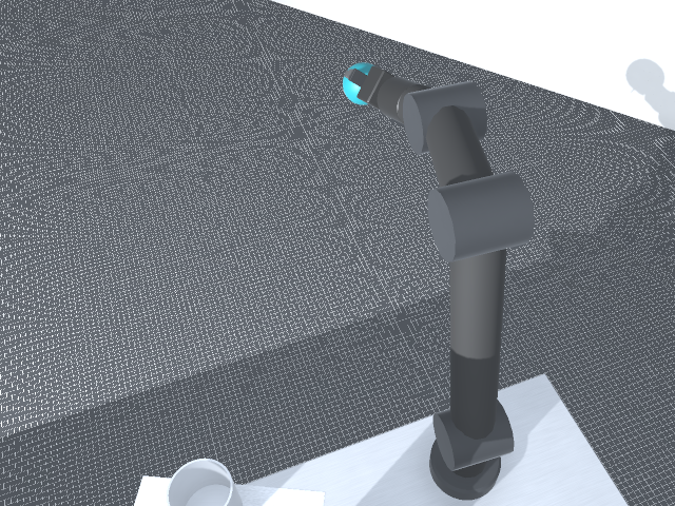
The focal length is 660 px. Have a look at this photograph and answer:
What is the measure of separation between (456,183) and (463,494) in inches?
19.99

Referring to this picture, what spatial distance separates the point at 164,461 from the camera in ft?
6.516

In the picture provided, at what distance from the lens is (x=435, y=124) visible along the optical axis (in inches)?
31.95

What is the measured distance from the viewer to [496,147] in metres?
2.817

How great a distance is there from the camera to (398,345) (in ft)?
7.235

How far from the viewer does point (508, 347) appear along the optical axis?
7.153 feet

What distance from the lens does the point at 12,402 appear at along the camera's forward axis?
2.136m

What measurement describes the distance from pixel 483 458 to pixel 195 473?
1.349ft

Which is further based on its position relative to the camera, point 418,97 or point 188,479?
point 188,479

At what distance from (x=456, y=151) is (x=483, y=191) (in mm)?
97

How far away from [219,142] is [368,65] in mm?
1953

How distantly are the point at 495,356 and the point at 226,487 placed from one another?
0.473 m

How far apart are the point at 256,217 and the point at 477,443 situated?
184.5 centimetres

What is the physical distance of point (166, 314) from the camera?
7.635 ft

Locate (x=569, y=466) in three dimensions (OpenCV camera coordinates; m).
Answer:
(0.356, 0.328, 1.000)

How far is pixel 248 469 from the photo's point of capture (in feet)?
6.419

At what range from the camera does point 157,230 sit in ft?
8.480

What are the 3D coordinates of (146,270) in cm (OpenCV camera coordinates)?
(-70.2, 6.3, 245.9)

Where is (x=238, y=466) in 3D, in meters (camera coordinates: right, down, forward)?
(-0.290, 0.630, 1.964)
